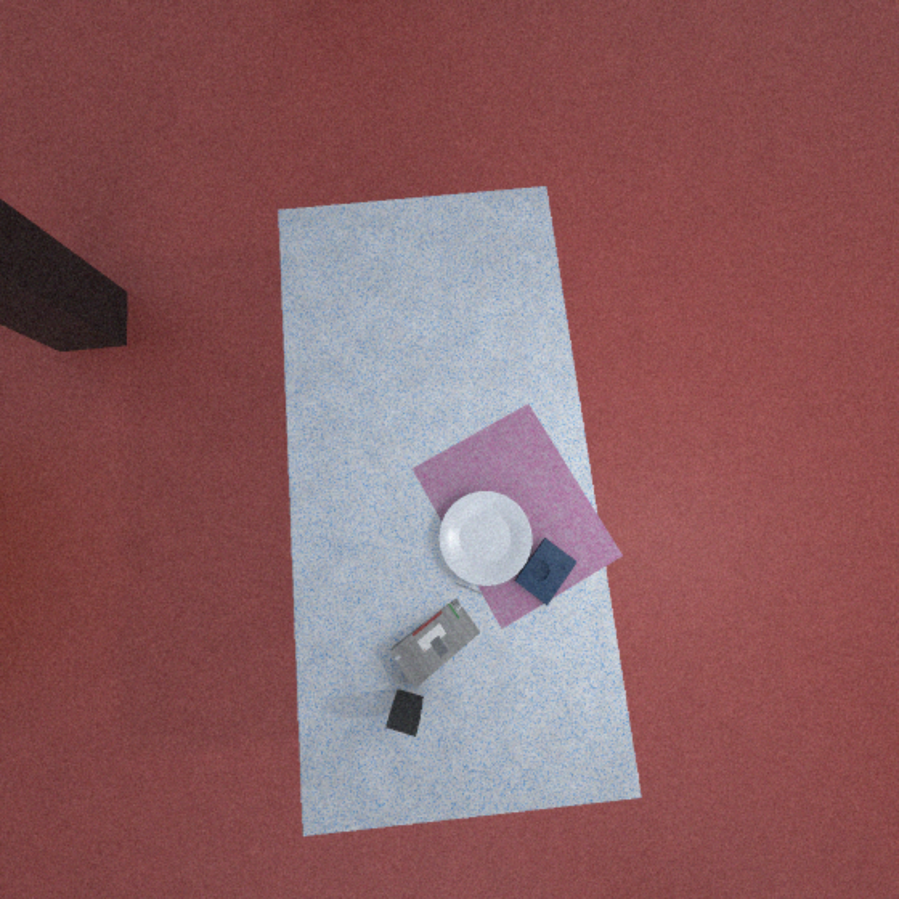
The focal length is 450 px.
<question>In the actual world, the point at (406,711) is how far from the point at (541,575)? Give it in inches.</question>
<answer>12 in.</answer>
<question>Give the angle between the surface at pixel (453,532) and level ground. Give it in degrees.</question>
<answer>23°.</answer>
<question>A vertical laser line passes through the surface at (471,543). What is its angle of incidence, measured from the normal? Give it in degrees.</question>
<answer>0°.</answer>
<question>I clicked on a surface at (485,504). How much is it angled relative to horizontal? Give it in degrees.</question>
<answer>23°.</answer>
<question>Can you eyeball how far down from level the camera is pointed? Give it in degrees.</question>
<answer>80°.</answer>
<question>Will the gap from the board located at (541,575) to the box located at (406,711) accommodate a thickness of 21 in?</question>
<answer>No.</answer>
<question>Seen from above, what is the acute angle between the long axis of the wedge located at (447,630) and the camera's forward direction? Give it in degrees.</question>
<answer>53°.</answer>
